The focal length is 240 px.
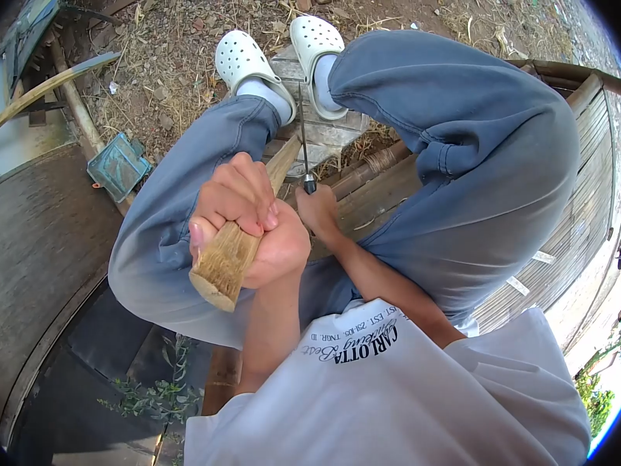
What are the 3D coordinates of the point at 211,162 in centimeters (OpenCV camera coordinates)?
(-15.4, -11.0, 33.9)

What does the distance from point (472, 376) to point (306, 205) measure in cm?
35.0

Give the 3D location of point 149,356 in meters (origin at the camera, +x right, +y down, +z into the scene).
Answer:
(-0.697, 0.547, 0.765)

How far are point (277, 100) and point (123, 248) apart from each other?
40.4 cm

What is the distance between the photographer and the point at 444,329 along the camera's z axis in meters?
0.240

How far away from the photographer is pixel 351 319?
30.7 centimetres

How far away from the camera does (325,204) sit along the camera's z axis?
40.8 centimetres

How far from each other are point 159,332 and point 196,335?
833 mm

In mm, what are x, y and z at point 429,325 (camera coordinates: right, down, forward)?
(146, 112, 250)

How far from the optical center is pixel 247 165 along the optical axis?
0.143 metres

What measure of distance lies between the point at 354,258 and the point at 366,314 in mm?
93

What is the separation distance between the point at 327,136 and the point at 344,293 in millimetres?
362

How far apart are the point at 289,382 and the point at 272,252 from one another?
0.582ft

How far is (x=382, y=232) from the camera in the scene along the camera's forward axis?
0.327 m

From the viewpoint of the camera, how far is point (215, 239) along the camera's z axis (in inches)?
4.34

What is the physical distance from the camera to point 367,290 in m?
0.328

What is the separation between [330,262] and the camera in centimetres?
39.4

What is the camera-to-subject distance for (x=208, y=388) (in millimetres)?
401
